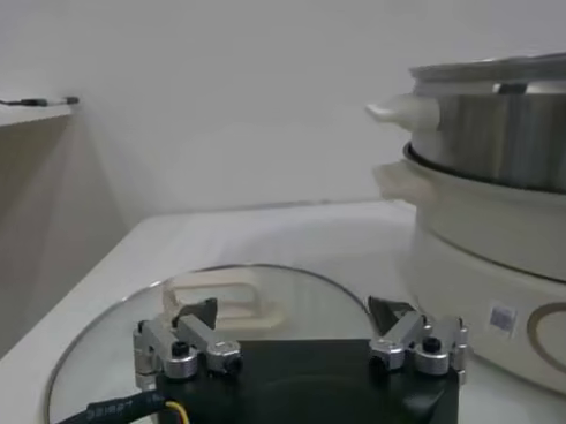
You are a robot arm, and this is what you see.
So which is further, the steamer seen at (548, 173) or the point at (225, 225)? point at (225, 225)
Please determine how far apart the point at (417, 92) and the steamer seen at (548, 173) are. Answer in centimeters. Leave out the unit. 12.4
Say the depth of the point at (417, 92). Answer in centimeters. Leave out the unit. 30.7
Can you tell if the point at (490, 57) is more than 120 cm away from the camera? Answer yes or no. No.
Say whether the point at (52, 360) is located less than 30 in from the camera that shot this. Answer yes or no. Yes.
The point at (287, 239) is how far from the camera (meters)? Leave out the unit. 0.555
